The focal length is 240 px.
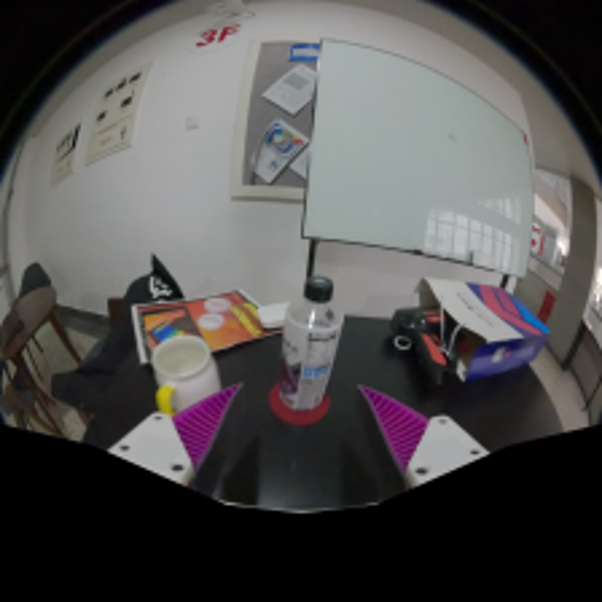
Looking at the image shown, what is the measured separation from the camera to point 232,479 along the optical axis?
0.21 metres

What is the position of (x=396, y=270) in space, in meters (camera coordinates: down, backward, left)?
(-0.172, -1.260, -0.541)

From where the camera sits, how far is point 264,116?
87.9 cm

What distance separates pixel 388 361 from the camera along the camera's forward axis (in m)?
0.43

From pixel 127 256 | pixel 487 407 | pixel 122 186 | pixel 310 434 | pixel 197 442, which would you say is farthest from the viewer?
pixel 127 256

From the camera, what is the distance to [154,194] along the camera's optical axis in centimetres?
105.4

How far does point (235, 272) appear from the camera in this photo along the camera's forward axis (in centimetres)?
128.7

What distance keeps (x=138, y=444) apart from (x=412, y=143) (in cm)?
94.9

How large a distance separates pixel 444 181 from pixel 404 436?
2.964 ft

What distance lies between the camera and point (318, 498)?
19.5 centimetres

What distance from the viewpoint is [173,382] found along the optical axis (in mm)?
239

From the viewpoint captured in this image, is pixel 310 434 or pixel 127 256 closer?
pixel 310 434

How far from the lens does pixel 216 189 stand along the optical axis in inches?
42.25

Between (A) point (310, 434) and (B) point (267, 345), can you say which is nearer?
(A) point (310, 434)

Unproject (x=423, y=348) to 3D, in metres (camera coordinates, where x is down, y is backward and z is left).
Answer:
(0.091, -0.400, -0.232)

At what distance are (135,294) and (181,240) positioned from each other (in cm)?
68.6

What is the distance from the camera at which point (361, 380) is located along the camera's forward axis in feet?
1.24

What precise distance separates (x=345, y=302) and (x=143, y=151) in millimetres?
1539

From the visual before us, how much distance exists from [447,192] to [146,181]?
59.56 inches

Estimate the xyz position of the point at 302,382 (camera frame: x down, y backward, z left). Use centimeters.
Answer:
(10.1, -27.7, -0.1)

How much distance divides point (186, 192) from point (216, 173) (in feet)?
0.65

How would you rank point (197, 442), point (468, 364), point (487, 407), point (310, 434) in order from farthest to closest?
point (468, 364), point (487, 407), point (310, 434), point (197, 442)
